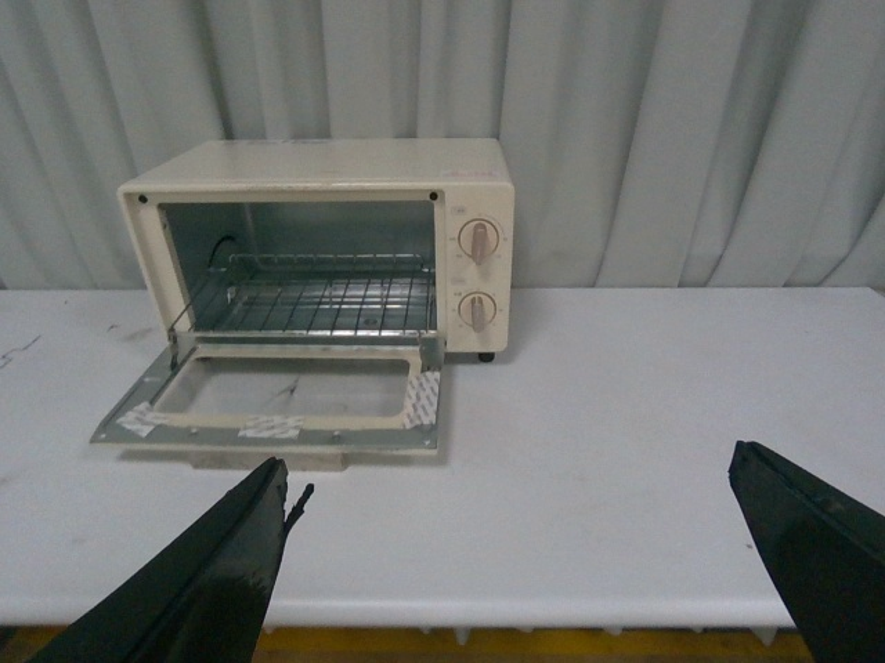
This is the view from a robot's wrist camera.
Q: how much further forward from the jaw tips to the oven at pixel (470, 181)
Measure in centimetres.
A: Approx. 41.9 centimetres.
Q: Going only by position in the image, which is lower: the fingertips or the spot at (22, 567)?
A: The spot at (22, 567).
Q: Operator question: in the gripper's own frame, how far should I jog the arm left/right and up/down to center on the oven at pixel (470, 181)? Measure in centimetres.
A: Right by 1.5 centimetres / down by 5.5 centimetres.
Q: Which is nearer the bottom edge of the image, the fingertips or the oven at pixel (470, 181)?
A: The fingertips.
